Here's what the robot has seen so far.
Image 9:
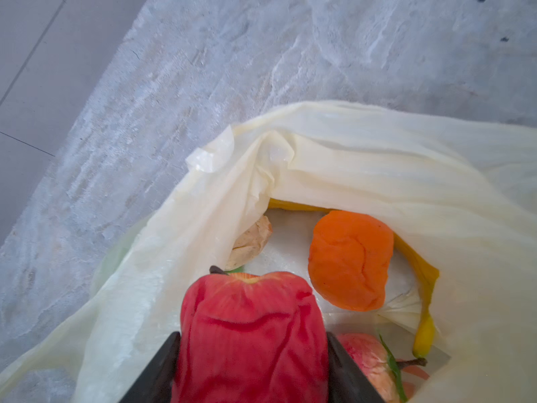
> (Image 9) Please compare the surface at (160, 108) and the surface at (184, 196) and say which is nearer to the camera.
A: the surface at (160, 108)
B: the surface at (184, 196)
B
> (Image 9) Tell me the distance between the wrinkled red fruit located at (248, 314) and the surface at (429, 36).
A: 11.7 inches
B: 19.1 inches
A
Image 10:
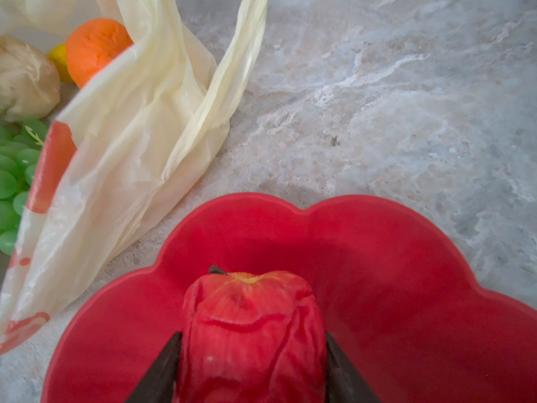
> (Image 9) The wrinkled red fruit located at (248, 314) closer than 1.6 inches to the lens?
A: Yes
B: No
B
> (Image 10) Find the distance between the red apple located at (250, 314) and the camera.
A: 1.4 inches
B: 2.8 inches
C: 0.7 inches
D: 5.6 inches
B
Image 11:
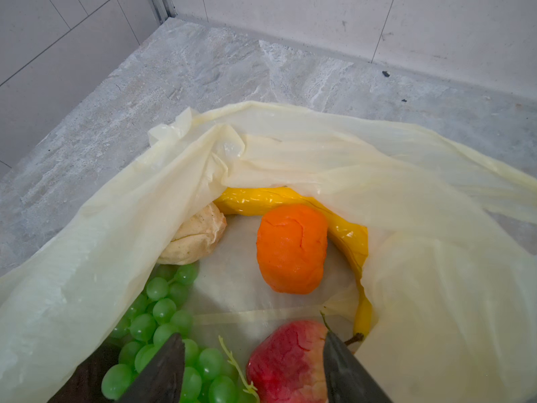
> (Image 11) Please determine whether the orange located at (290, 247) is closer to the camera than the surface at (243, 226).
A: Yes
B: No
A
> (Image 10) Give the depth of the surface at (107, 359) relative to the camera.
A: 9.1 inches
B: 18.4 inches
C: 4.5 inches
C
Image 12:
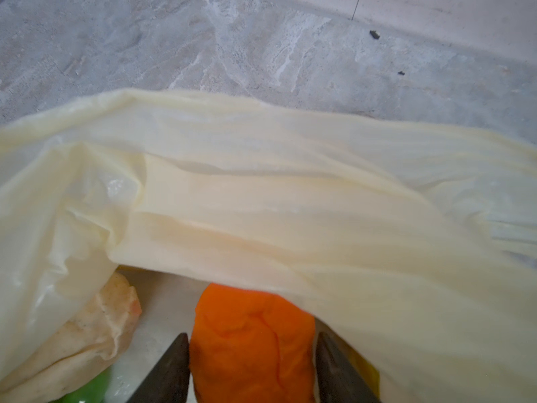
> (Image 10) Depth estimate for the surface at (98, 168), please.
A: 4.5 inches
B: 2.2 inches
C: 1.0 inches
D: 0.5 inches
A
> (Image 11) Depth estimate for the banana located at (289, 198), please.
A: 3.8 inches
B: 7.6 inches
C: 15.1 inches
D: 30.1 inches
B
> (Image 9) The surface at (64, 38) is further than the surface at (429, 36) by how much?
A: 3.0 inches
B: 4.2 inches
A
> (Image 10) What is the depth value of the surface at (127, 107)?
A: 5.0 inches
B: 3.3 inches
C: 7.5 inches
A
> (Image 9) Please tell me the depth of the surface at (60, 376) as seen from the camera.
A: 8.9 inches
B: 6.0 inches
A
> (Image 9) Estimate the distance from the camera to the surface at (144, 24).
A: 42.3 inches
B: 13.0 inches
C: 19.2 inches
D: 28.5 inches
B
